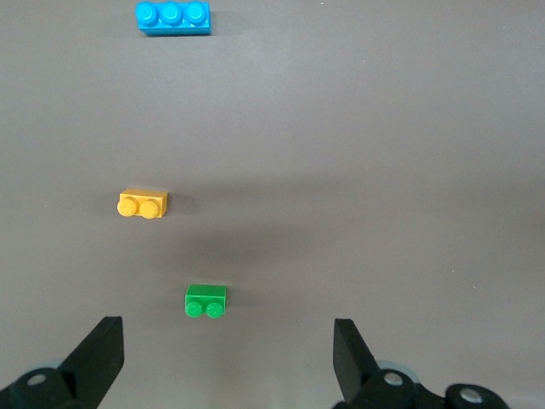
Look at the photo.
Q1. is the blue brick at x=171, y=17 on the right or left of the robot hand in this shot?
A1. left

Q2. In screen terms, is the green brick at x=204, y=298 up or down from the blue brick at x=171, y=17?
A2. down

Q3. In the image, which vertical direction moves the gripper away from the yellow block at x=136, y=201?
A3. down

